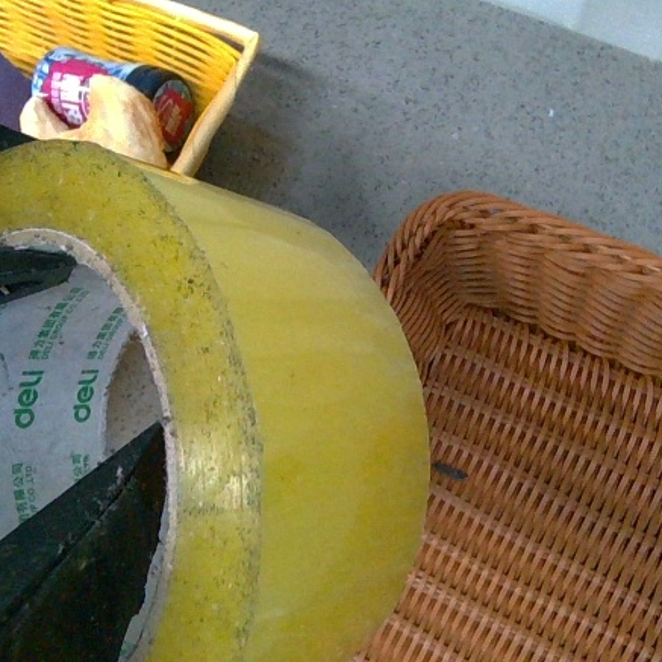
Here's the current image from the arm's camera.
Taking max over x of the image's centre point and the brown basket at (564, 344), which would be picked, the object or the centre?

The object

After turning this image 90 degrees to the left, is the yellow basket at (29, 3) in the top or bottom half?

Bottom

